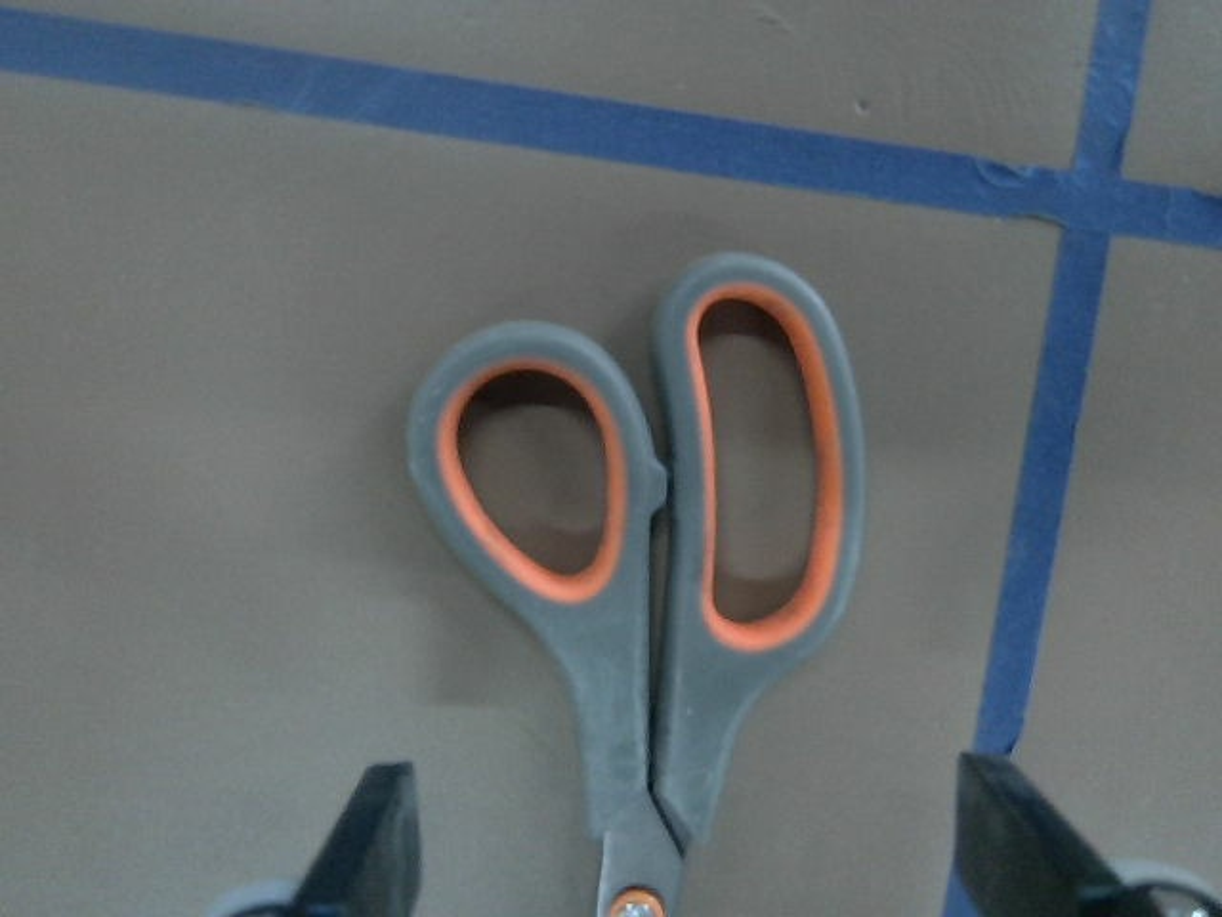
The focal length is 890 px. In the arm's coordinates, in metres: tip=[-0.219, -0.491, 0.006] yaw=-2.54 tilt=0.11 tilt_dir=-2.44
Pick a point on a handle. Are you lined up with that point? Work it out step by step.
Handle: at (722, 660)
Going straight down, the gripper lands at: (674, 764)
Offset right in the picture ≈ 0.008 m
Offset up in the picture ≈ 0.021 m
Picture right, in the arm's axes = (cos(yaw), sin(yaw)) = (cos(-2.54), sin(-2.54)) = (-0.824, -0.566)
Picture up, in the arm's axes = (-sin(yaw), cos(yaw)) = (0.566, -0.824)
Move = offset right · picture right + offset up · picture up = 0.008 · (-0.824, -0.566) + 0.021 · (0.566, -0.824) = (0.005, -0.022) m
Goal = tip + move = (-0.219, -0.491) + (0.005, -0.022) = (-0.214, -0.513) m
Distance to move = √(0.005² + (-0.022)²) = 0.023 m
Lined up (within 0.02 m)? 0.023 ≥ 0.02, so no
